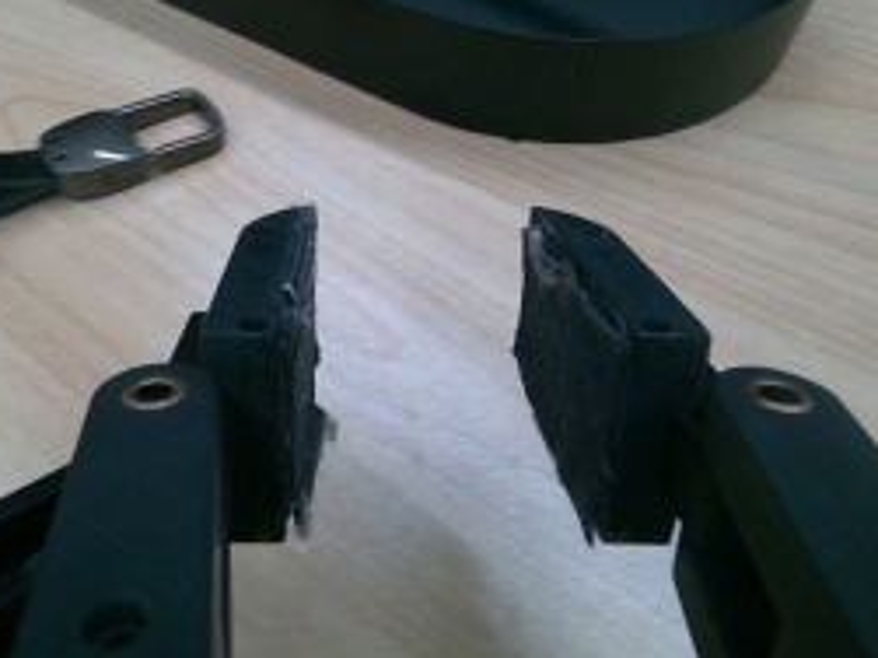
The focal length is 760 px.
- the metal clasp at (96, 152) max extent: 42 mm.
- depth of the metal clasp at (96, 152): 172 mm.
